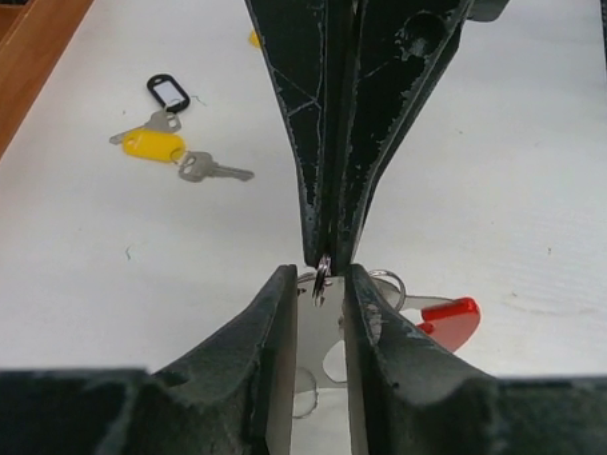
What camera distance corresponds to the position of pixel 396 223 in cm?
33.5

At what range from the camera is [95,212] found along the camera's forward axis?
358 millimetres

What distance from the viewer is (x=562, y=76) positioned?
388mm

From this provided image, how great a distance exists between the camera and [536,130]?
14.35 inches

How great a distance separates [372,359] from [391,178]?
28.0 cm

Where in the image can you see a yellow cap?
(150, 144)

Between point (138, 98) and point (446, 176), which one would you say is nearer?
point (446, 176)

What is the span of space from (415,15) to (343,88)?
23 mm

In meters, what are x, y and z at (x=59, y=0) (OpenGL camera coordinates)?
(-0.201, 0.187, -0.428)

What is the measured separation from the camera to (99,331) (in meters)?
0.32

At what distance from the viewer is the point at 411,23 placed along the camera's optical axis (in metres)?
0.09

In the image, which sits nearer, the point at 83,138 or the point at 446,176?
the point at 446,176

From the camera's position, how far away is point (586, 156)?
13.77 inches

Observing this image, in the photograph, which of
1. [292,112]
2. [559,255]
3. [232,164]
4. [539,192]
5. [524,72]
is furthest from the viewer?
[524,72]

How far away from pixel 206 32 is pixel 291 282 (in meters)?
0.37

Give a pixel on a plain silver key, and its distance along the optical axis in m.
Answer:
[215, 168], 0.367 m

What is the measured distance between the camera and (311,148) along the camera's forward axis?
0.12 meters

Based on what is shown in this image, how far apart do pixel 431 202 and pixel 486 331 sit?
0.09 meters

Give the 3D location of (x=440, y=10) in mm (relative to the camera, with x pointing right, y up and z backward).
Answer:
(23, 37, -85)
